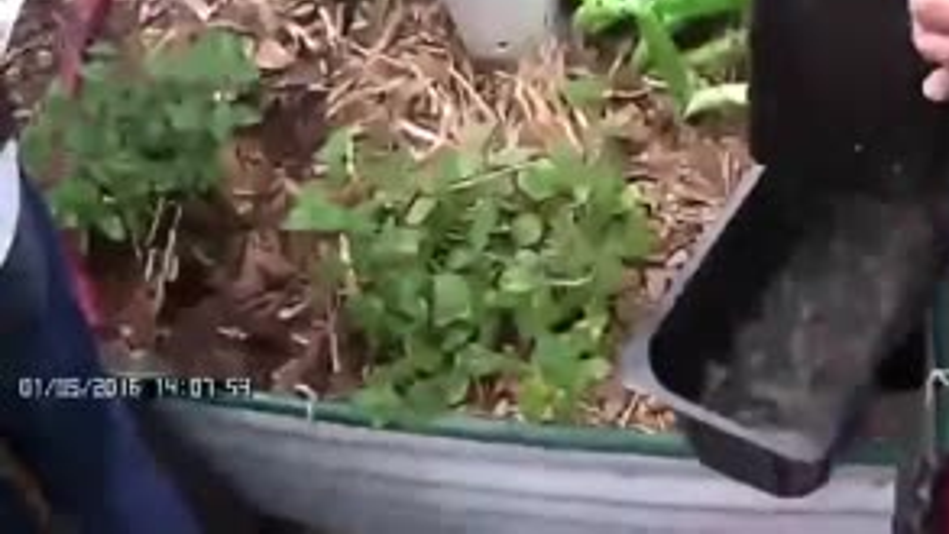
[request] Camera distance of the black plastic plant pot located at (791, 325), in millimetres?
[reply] 2243 mm
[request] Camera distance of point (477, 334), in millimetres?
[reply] 2310 mm
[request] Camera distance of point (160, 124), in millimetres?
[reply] 2369 mm
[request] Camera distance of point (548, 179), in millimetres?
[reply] 2345 mm
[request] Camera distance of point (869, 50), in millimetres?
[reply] 2117 mm
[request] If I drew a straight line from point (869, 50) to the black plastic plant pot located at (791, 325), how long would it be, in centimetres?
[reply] 23 cm
